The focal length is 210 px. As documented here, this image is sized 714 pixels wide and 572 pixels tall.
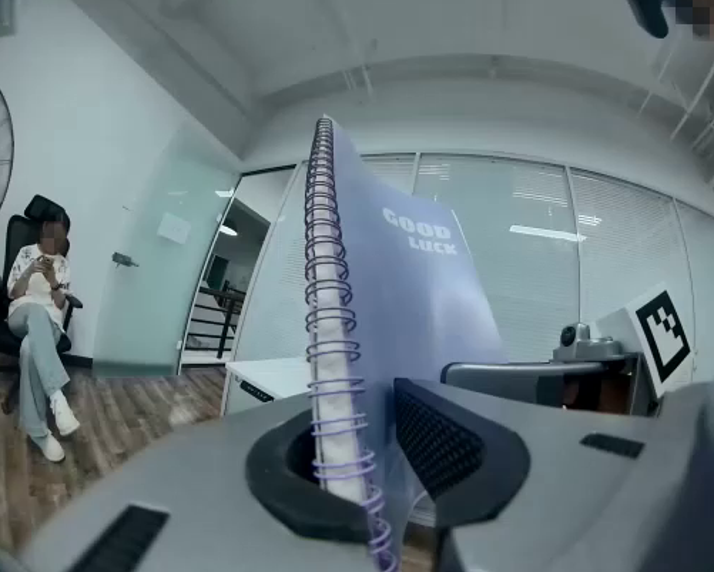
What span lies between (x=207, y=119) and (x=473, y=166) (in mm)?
2591

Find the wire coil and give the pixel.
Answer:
(332, 373)

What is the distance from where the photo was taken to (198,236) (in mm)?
1895

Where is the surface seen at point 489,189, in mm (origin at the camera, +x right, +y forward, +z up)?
(829, 1122, 606)

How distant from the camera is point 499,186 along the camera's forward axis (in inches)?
43.25

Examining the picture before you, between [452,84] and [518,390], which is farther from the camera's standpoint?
[452,84]

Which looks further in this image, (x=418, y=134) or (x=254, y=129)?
(x=254, y=129)

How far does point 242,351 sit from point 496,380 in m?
1.75

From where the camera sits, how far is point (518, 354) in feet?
2.93

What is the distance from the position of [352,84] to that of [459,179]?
1439 mm

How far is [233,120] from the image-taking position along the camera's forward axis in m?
1.92

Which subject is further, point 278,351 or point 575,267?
point 278,351

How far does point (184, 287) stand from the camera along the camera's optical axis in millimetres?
1854

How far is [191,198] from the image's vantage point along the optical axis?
1733mm

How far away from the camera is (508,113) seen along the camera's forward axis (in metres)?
1.14

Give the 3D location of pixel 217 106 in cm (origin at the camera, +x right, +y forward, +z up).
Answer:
(-157.7, 168.8, 190.5)

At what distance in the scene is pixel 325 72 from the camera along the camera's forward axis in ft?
5.29

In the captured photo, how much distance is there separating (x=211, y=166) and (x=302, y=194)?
1.16m
